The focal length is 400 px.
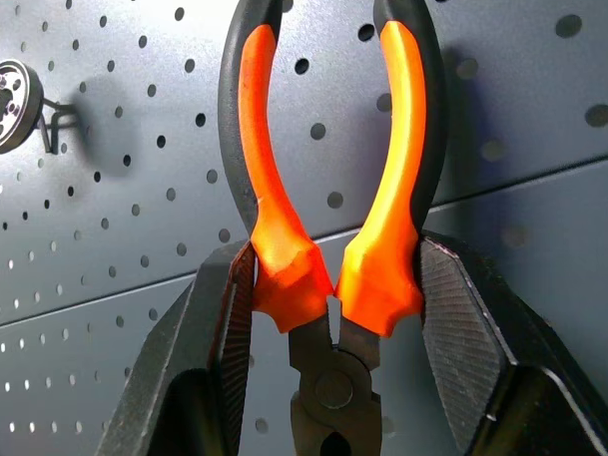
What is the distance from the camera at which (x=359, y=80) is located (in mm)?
139

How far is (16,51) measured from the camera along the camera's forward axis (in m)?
0.23

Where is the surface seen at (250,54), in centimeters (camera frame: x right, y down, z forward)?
(-1.2, -4.0, 9.0)

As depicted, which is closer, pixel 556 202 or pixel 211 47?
pixel 556 202

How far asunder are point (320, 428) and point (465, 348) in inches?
1.48

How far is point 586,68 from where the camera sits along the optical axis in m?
0.11

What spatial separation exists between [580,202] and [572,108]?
1.08 inches

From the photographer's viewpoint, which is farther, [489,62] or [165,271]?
[165,271]

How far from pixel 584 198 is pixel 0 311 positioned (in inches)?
12.09

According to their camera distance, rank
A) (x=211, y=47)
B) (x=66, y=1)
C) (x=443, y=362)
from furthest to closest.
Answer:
1. (x=66, y=1)
2. (x=211, y=47)
3. (x=443, y=362)

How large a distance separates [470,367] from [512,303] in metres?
0.01

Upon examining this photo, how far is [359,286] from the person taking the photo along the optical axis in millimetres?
86

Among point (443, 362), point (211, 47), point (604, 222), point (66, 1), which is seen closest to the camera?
point (443, 362)

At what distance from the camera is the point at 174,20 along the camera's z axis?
17.6 centimetres

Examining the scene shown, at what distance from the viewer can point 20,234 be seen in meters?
0.23

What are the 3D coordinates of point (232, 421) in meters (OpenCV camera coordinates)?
(-0.013, 0.034, 0.069)

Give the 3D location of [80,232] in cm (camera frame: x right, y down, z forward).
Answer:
(-12.0, 0.3, 20.7)

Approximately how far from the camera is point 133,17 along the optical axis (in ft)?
0.62

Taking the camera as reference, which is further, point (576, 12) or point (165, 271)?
point (165, 271)

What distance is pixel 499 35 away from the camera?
123 mm

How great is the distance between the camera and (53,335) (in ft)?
0.71

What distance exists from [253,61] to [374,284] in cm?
5.8
